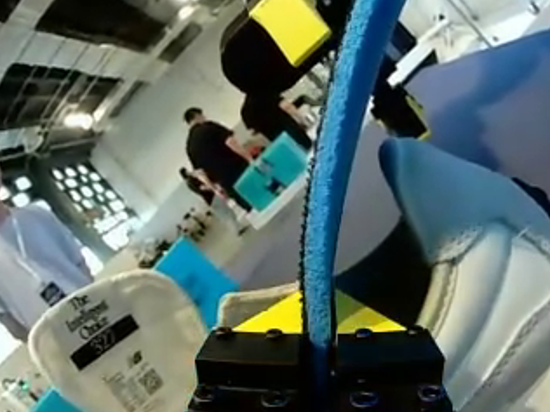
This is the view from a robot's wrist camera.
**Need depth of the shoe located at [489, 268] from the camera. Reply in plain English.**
The camera is 3.6 in from the shoe located at [489, 268].

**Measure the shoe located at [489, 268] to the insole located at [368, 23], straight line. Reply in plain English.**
I'd say 2.9 in.

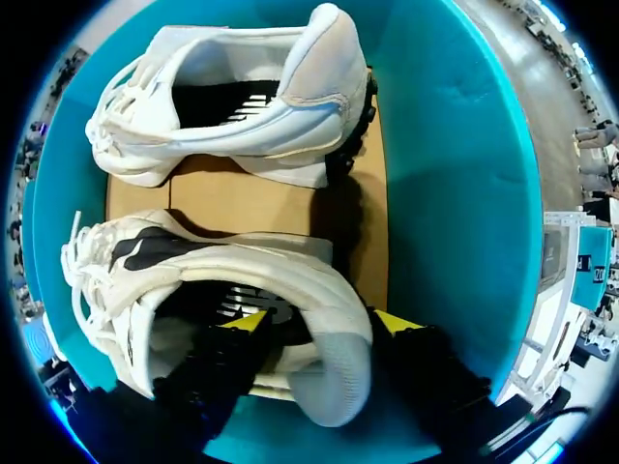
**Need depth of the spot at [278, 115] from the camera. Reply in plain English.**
The camera is 2.7 in from the spot at [278, 115].

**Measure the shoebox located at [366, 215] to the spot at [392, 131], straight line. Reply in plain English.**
I'd say 2.9 in.

